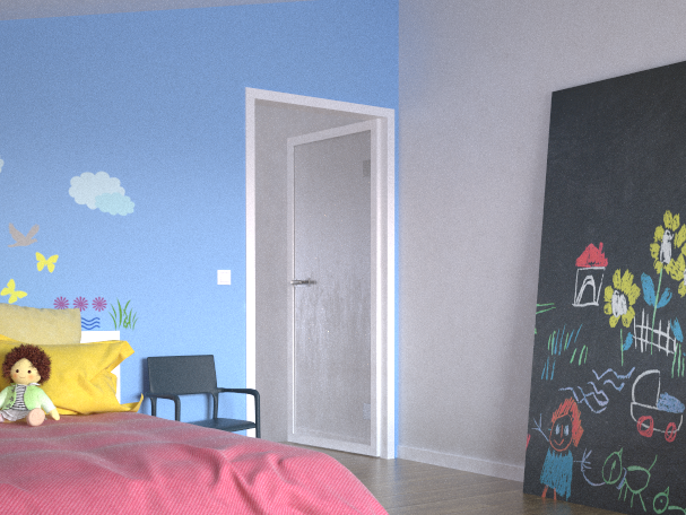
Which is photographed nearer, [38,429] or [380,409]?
[38,429]

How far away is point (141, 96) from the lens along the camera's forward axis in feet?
17.1

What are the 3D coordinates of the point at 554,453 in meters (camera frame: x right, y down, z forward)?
(1.02, 0.95, 4.76)

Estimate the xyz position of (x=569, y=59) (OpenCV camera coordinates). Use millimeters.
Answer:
(1131, -988, 5067)

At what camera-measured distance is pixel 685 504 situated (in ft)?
13.6

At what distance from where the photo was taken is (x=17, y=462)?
2947 millimetres

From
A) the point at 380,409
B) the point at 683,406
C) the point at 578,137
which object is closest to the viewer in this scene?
the point at 683,406

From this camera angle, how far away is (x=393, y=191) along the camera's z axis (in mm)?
6124

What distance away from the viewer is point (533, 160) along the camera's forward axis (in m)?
5.24

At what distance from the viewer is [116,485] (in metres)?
2.87

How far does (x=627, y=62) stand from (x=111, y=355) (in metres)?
2.74

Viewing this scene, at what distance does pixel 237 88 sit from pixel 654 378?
2.70 metres

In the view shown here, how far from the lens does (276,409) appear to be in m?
7.25

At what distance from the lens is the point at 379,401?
240 inches

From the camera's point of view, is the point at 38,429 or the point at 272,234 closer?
the point at 38,429

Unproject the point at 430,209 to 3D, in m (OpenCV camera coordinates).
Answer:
(0.51, -0.28, 5.91)

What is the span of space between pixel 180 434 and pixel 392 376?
2628 mm

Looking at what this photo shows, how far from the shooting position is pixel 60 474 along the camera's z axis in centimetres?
287

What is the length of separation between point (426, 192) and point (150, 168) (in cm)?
165

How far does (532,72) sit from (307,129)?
84.0 inches

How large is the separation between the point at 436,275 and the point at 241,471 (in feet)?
9.62

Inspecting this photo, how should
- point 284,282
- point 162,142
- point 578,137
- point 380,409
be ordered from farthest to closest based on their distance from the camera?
point 284,282 > point 380,409 > point 162,142 > point 578,137

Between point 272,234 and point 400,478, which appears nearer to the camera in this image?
point 400,478
